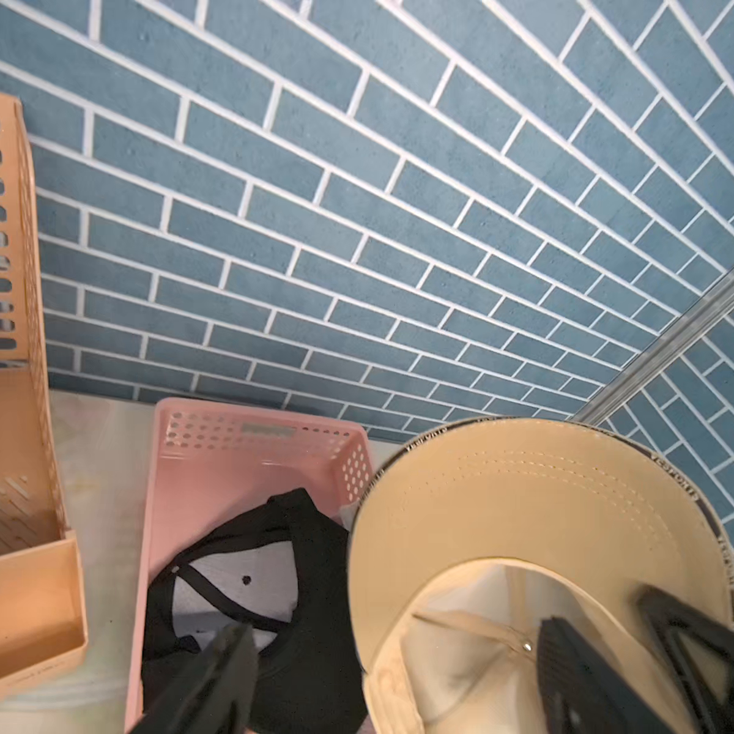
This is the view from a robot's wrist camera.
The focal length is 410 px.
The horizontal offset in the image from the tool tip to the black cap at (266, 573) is 5 inches to the left.
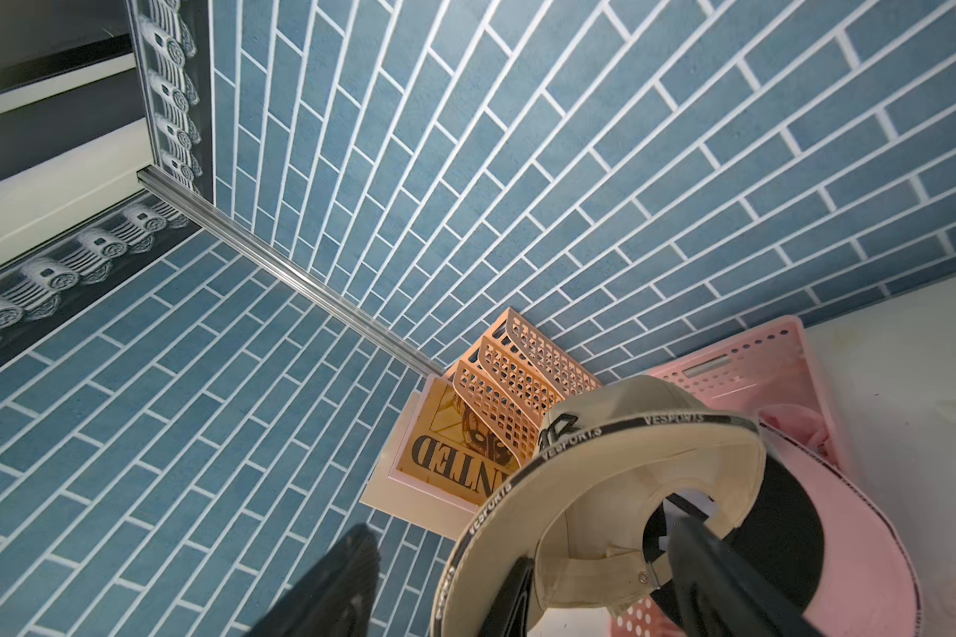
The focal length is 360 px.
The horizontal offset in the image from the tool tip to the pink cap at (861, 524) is 10 inches to the right.
